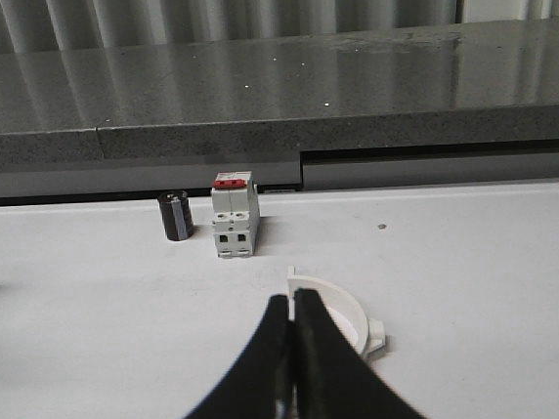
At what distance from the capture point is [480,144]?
1.798 ft

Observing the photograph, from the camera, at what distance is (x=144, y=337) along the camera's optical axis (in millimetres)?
383

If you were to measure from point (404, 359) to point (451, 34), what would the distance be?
759mm

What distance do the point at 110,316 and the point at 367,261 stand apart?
9.00 inches

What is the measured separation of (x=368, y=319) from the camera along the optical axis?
1.172 feet

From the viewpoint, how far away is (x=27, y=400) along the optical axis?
0.338m

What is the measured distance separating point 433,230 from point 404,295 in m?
0.109

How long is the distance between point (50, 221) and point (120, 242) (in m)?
0.117

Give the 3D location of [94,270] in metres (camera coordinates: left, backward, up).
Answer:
(0.179, -0.473, -0.058)

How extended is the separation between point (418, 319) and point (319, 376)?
0.315 m

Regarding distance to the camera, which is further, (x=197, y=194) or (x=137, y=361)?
(x=197, y=194)

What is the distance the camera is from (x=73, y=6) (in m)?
1.078

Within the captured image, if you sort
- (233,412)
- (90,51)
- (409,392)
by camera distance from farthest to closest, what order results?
(90,51) > (409,392) > (233,412)

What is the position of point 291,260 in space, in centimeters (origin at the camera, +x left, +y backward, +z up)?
(-1.2, -45.7, -4.8)

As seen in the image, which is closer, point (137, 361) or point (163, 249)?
point (137, 361)

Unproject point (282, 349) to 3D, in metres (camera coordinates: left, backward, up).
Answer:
(-0.001, -0.087, -0.025)

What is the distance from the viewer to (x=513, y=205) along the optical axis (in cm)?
51.0

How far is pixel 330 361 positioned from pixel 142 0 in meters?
1.135

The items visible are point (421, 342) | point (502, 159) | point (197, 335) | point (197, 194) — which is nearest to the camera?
point (421, 342)

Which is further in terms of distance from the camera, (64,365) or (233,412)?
(64,365)

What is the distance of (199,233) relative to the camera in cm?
51.5

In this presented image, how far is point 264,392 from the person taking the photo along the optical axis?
0.074 meters

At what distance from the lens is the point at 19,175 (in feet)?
1.962
